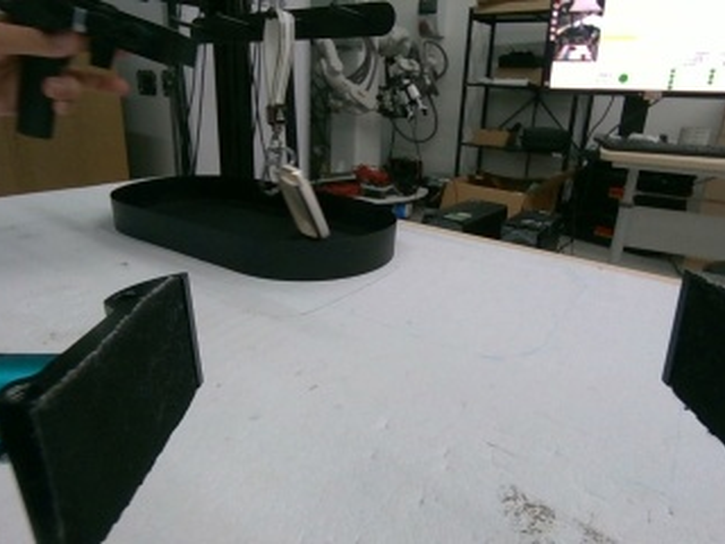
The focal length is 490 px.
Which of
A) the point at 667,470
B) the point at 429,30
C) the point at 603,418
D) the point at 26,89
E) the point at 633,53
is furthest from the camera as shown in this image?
the point at 429,30

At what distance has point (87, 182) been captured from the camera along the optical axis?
6.254 ft

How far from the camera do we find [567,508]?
168 mm

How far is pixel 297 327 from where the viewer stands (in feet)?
0.955

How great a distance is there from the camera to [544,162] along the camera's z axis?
309.2 cm

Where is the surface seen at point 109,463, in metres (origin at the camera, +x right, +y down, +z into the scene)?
(-0.034, 0.026, 0.068)

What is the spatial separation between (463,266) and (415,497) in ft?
0.817

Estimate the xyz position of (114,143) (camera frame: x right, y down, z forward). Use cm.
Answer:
(-97.5, -50.5, 196.2)

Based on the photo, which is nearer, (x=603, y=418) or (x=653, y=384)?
(x=603, y=418)

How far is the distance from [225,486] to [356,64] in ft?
10.220

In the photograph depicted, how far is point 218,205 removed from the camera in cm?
55.8

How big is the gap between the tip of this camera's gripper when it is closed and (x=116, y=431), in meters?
0.065

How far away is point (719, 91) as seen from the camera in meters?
1.399

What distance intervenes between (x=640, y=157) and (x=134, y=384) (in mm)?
1414

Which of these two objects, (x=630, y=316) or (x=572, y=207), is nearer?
(x=630, y=316)

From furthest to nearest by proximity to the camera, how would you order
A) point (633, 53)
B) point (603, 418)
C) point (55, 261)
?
point (633, 53)
point (55, 261)
point (603, 418)

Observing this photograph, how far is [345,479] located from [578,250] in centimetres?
263.7

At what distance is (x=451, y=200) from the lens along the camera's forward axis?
9.384ft

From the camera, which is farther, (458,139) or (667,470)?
(458,139)

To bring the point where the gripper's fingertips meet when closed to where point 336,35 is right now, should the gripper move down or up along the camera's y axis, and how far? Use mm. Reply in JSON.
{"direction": "up", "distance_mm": 201}

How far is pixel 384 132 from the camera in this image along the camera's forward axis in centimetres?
357.8

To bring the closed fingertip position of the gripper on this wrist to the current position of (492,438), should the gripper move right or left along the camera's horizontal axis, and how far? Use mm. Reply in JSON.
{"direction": "right", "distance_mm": 42}

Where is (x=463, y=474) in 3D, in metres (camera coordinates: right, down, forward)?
(0.038, 0.076, 0.182)

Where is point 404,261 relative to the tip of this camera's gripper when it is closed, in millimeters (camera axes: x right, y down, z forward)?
(22, -15, 294)

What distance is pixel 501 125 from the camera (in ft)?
10.825

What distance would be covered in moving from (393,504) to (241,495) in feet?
0.173

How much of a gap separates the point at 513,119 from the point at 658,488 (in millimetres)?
3380
